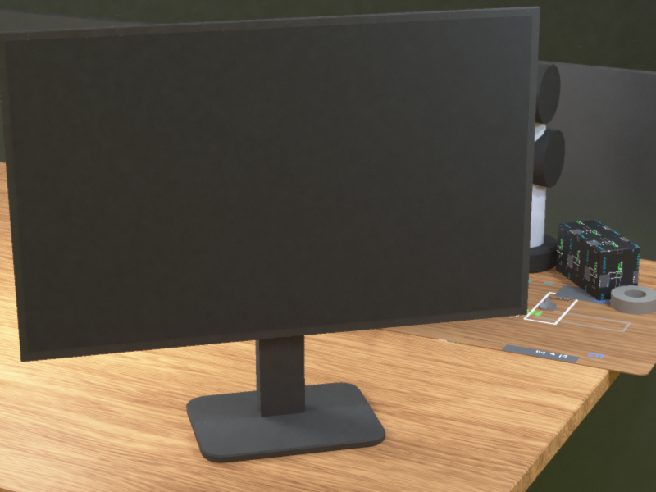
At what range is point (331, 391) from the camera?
1.899 m

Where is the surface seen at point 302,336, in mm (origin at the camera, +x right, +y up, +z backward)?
(-31, -108, -1808)

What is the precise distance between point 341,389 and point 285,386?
0.350 feet

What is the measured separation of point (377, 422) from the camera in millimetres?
1814

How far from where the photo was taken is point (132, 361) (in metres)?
2.017

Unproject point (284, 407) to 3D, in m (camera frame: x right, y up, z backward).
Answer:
(-0.052, -0.196, -1.833)

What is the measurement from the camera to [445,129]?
1.756m

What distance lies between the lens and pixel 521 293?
6.063 ft

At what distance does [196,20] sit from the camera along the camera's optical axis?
5230 millimetres

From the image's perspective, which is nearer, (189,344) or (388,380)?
(189,344)

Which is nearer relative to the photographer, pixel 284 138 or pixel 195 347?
pixel 284 138

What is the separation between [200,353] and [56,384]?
0.668 ft

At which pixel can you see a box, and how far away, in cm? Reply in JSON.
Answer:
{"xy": [596, 257], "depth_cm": 220.5}

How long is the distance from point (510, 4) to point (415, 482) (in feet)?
13.876

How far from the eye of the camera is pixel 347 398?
1878mm

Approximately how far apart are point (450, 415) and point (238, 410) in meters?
0.260

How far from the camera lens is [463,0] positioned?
18.460ft

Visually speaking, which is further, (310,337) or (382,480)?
(310,337)
